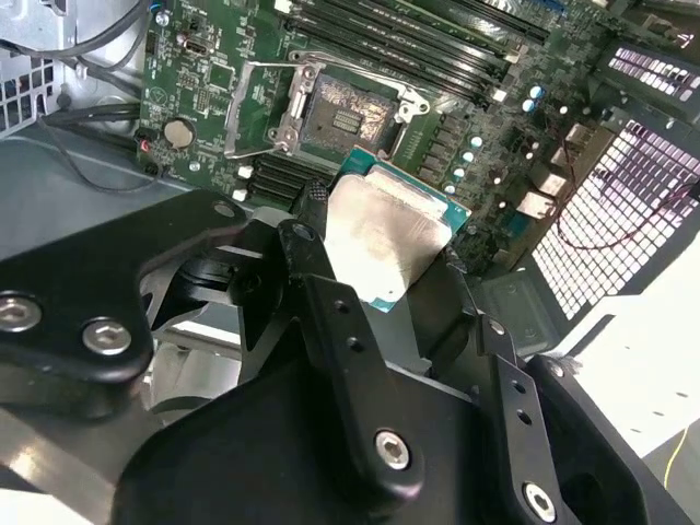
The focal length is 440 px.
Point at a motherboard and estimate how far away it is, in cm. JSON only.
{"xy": [463, 92], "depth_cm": 29.7}
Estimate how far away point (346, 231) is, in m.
0.141
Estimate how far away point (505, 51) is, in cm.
27.4
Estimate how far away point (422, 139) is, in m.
0.318
